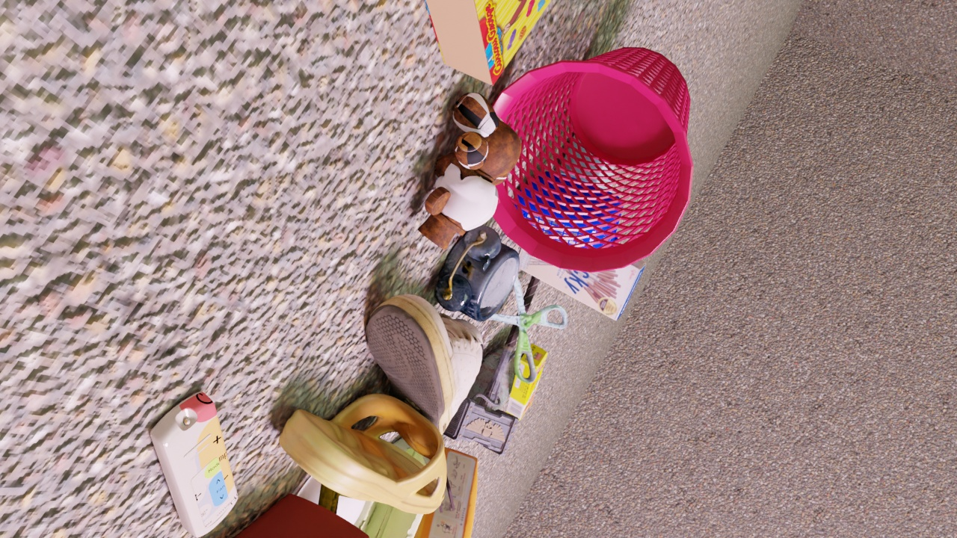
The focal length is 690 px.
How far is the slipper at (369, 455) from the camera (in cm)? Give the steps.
Opposite edges: (283, 427), (447, 470)
Actual span parallel to the image plane ≈ 15.1 cm
Apparent span = sqrt((447 - 283)^2 + (470 - 427)^2) = 170 px
Depth = focal length * actual span / apparent span = 690 * 15.1 / 170 = 61.3 cm
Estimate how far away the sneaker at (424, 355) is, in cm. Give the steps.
Opposite edges: (378, 305), (468, 393)
Actual span parallel to the image plane ≈ 11.7 cm
Apparent span = sqrt((468 - 378)^2 + (393 - 305)^2) = 126 px
Depth = focal length * actual span / apparent span = 690 * 11.7 / 126 = 64.1 cm
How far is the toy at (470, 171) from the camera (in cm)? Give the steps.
Opposite edges: (484, 97), (438, 246)
Actual span parallel to the image plane ≈ 12.3 cm
Apparent span = sqrt((484 - 438)^2 + (246 - 97)^2) = 156 px
Depth = focal length * actual span / apparent span = 690 * 12.3 / 156 = 54.4 cm
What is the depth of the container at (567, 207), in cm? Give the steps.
Opposite edges: (513, 198), (619, 222)
Actual span parallel to the image plane ≈ 12.2 cm
Apparent span = sqrt((619 - 513)^2 + (222 - 198)^2) = 109 px
Depth = focal length * actual span / apparent span = 690 * 12.2 / 109 = 77.2 cm
